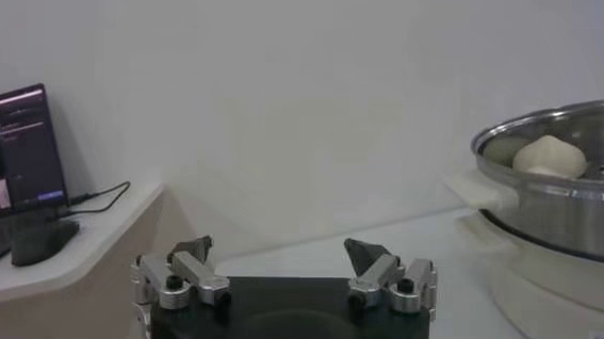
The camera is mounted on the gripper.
[request] So how far away from us is the handle at (484,194) in this picture (millimetres)?
[reply] roughly 370 mm
[request] Check the length of the handle at (484,194). Use millimetres.
[reply] roughly 80 mm
